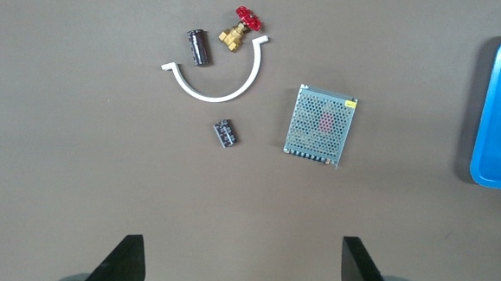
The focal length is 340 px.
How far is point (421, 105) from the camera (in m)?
0.602
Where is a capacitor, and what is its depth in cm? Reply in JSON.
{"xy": [199, 47], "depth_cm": 59.0}
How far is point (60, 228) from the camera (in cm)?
70.6
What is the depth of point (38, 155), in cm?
68.1
